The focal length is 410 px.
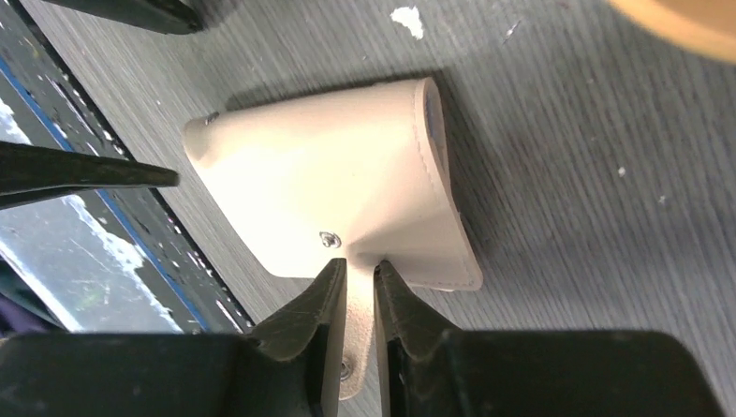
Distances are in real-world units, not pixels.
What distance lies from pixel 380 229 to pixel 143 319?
0.347 m

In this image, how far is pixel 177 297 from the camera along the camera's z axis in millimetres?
304

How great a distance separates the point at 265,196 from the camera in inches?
6.04

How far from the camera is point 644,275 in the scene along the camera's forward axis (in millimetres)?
113

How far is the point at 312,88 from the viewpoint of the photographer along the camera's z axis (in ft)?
0.459

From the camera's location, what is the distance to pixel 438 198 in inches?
4.62

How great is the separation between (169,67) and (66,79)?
10.0cm

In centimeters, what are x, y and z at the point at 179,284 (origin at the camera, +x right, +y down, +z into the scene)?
(-14.0, 5.6, 29.7)

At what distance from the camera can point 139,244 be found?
0.291 meters

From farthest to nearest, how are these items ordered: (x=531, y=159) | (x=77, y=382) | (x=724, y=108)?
1. (x=531, y=159)
2. (x=724, y=108)
3. (x=77, y=382)

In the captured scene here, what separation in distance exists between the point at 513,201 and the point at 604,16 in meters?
0.053

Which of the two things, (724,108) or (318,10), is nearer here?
(724,108)

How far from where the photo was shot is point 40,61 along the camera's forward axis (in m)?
0.231

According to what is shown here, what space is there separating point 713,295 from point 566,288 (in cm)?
3.6

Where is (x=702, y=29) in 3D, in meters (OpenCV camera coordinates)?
(0.039, -0.021, 0.048)

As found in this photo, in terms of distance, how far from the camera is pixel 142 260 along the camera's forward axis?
303 millimetres

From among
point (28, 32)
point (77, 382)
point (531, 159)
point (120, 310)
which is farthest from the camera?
point (120, 310)

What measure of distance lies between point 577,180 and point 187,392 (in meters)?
0.108

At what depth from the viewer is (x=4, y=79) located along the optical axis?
0.851 ft

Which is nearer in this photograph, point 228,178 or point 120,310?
point 228,178

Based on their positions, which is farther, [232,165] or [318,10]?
[232,165]

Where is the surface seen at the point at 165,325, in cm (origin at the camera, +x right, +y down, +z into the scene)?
(-18.3, 10.6, 36.1)

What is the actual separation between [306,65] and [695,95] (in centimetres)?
10.6
